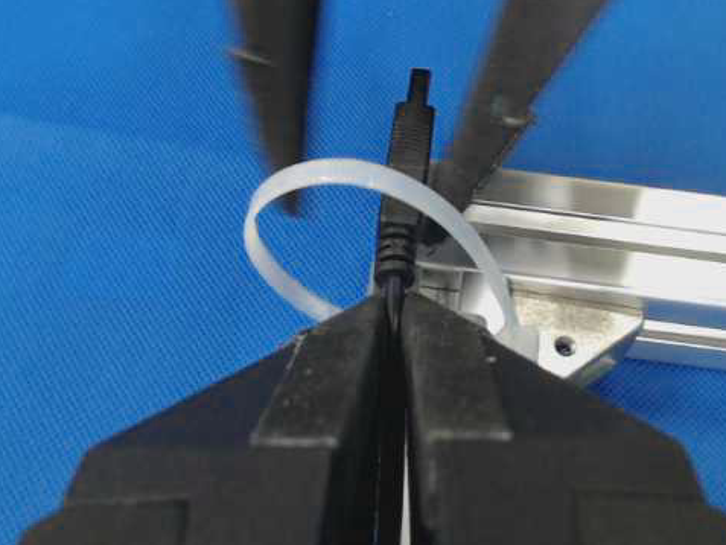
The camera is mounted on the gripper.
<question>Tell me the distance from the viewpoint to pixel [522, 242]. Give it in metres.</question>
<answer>0.189 metres</answer>
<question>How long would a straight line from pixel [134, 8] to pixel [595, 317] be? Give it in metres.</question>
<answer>0.147 metres</answer>
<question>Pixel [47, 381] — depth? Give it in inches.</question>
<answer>8.0 inches</answer>
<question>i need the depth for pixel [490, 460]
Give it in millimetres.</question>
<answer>89 millimetres</answer>
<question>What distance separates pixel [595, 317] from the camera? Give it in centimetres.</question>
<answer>18.6 centimetres</answer>
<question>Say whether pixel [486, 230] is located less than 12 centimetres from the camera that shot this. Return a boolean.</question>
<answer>false</answer>
